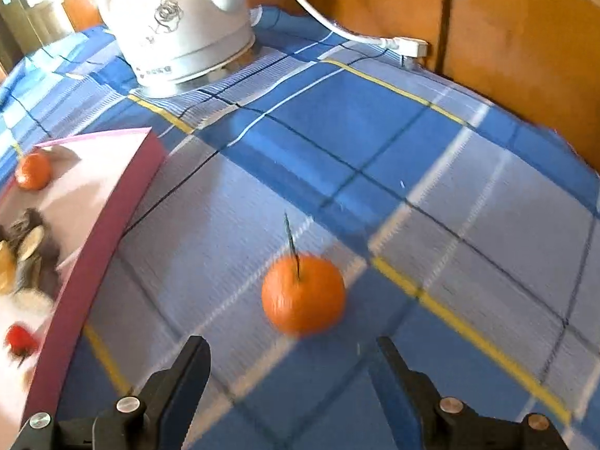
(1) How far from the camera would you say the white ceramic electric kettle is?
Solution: 21.7 centimeters
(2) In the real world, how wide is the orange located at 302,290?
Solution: 3.9 centimeters
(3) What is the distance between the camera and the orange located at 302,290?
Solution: 14.2 centimeters
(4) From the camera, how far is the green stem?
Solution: 18.8 centimeters
